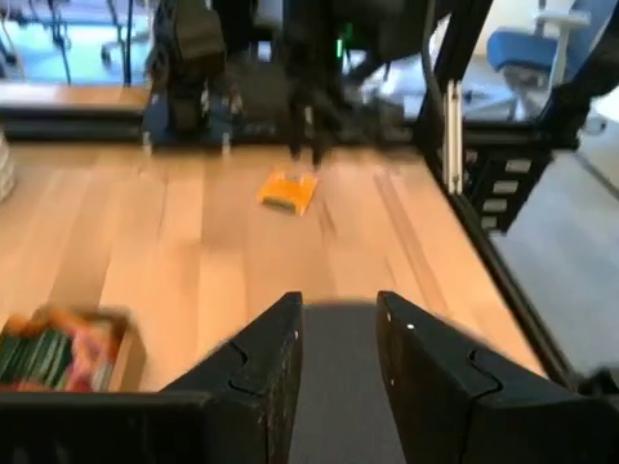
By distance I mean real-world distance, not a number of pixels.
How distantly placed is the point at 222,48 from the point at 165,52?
0.233ft

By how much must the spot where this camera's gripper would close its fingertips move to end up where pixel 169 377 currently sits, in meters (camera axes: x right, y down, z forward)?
(-0.130, 0.106, 0.248)

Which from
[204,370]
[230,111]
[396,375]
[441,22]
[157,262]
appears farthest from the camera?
[230,111]

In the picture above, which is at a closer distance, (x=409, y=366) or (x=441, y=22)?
(x=409, y=366)

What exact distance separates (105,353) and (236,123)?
397 mm

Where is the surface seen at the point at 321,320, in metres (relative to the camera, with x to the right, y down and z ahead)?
(0.012, 0.088, 0.415)

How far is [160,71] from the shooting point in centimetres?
54.2

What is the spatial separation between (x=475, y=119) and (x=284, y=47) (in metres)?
0.465

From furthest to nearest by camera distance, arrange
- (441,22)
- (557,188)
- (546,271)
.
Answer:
(557,188) > (546,271) > (441,22)

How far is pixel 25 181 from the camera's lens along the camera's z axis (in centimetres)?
51.1

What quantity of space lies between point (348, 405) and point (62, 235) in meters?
0.354

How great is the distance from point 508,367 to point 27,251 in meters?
0.494

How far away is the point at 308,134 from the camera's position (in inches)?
16.62

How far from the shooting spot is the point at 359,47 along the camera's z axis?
33.6 centimetres

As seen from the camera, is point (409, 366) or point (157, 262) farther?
point (157, 262)

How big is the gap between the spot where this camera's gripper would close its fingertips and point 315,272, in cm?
35.3

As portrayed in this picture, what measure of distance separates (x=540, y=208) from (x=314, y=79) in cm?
194.7

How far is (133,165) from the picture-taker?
55.9 centimetres

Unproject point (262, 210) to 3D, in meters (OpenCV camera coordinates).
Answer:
(-0.059, -0.027, 0.523)

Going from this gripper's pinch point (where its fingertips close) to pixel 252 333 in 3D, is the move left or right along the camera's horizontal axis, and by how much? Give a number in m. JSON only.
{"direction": "left", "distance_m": 0.019}

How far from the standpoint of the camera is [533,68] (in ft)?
6.907

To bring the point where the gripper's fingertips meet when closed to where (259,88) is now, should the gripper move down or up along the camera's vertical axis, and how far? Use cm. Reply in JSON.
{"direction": "up", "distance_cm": 15.6}

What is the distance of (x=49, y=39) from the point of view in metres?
2.589

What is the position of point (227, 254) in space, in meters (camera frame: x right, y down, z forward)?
(-0.092, 0.025, 0.465)

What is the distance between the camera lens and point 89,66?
7.904 feet

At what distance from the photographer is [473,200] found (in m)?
0.755

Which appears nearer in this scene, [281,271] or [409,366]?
[409,366]
